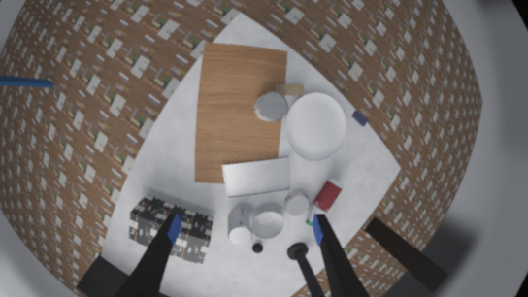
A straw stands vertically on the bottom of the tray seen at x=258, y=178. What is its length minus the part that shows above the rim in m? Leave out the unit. 0.012
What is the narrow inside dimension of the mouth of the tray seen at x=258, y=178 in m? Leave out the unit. 0.109
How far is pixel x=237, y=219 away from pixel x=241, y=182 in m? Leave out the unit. 0.118
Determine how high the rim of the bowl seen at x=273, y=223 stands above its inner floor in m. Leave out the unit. 0.046
